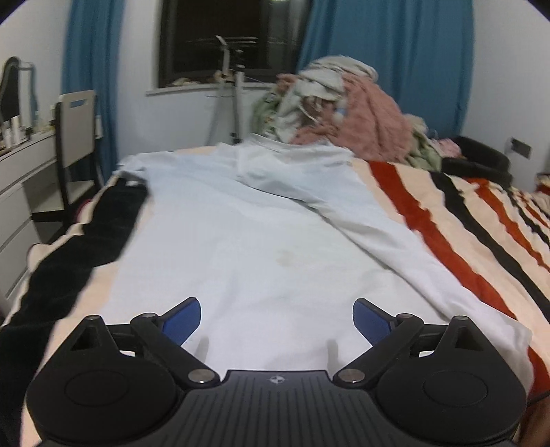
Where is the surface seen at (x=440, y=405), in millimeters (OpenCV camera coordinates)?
(40, 41, 43)

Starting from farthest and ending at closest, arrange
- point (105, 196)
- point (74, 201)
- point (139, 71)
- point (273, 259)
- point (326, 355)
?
point (139, 71), point (74, 201), point (105, 196), point (273, 259), point (326, 355)

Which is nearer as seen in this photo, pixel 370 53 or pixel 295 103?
pixel 295 103

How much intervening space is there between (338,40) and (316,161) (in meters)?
1.369

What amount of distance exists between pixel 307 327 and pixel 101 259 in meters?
0.255

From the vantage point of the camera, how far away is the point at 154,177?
407mm

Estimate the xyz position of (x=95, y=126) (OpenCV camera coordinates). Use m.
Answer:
(-1.013, -0.623, 1.033)

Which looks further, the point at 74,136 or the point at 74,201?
the point at 74,201

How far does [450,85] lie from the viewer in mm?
1449

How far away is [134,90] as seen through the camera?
137.7 cm

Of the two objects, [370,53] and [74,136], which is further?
[370,53]

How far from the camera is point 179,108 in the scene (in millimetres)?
1510

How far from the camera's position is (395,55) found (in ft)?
4.470

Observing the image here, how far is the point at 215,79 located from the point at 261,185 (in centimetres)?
148.1

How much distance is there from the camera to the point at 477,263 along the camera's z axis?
14.85 inches

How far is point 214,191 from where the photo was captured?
0.409m

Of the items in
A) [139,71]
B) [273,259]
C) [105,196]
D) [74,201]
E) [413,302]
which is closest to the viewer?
[413,302]

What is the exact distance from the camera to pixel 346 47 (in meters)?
1.320

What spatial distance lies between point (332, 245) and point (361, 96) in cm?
104.7

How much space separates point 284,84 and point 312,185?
1.024 metres

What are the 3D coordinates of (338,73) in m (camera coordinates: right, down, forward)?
(0.315, -0.881, 1.125)

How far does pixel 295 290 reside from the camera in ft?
0.883

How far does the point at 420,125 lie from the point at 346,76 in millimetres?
748
